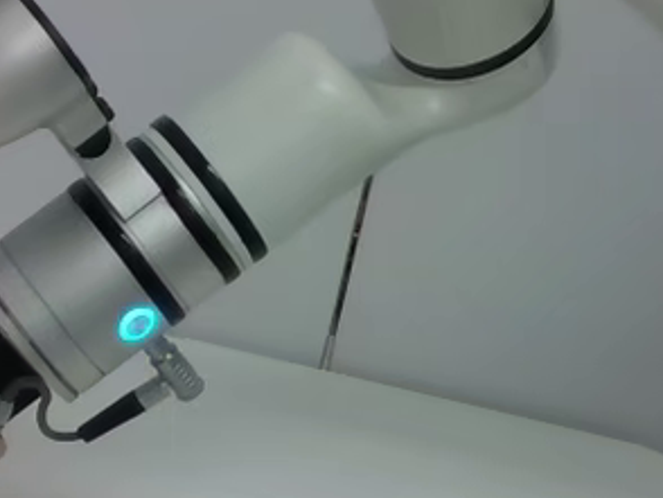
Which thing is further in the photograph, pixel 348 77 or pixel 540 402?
pixel 540 402

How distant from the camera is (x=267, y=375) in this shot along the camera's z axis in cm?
79.2

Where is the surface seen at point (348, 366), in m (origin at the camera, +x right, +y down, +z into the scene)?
(0.010, 0.071, 0.829)

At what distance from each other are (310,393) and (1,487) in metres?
0.230

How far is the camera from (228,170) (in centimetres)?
42.1

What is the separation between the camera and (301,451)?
0.700 metres

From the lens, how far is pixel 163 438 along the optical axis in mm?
677

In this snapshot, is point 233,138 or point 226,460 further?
point 226,460

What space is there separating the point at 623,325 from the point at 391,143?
408mm

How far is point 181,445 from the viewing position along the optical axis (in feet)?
2.218

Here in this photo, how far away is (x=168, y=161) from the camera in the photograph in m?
0.420

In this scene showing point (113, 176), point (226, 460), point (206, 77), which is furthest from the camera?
point (206, 77)

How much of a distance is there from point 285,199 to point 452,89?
0.213 ft

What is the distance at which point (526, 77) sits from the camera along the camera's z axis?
0.449 meters

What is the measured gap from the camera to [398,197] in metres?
0.803

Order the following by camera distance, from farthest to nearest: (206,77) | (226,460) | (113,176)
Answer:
(206,77)
(226,460)
(113,176)

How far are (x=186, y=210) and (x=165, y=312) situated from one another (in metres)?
0.033

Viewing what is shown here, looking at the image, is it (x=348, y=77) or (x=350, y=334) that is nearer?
(x=348, y=77)

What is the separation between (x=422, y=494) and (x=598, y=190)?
0.219m

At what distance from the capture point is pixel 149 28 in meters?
0.790

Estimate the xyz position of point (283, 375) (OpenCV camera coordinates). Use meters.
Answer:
(-0.028, 0.074, 0.797)

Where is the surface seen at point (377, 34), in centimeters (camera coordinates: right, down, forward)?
(2.6, -12.1, 78.3)

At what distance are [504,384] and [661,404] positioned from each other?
0.305 feet
